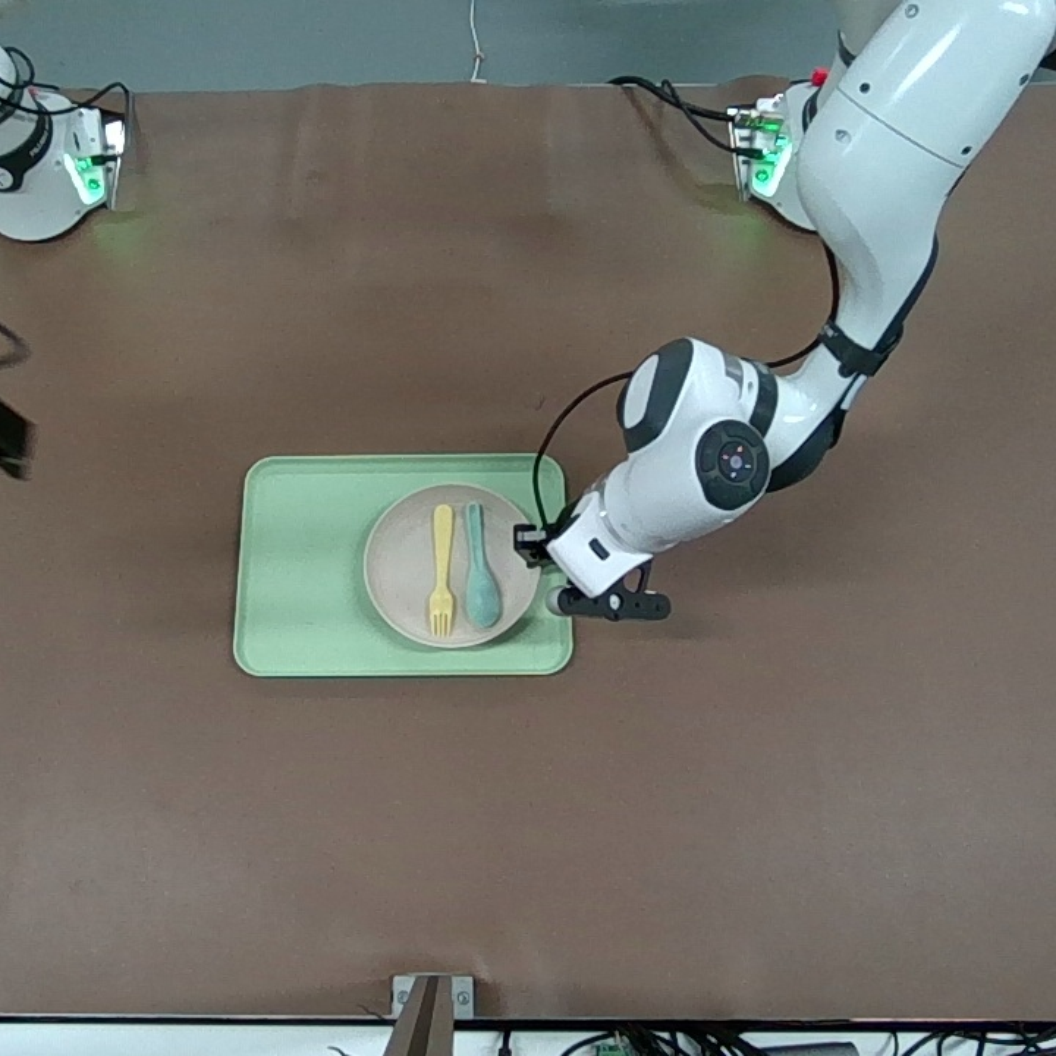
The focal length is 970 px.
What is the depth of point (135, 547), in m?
1.148
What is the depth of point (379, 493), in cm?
115.2
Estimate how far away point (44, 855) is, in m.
1.024
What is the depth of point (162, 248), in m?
1.298
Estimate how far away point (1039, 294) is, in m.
1.249
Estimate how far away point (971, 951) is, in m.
0.975
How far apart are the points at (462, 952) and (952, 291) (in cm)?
101.8
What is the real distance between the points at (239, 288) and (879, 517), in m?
0.847
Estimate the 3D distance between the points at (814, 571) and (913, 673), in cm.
15.2
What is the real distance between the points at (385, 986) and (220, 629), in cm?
41.5
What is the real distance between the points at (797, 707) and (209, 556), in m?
0.689
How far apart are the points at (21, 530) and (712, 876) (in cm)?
87.5
